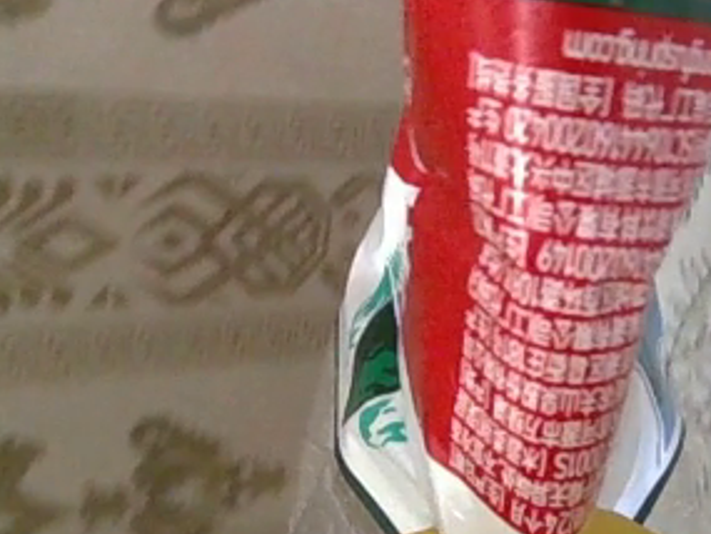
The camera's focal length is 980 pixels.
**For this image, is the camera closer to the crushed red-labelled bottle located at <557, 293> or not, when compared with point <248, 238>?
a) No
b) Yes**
b

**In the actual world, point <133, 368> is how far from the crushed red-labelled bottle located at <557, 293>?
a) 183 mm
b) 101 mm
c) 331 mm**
a

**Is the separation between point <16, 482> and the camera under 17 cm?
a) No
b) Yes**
a

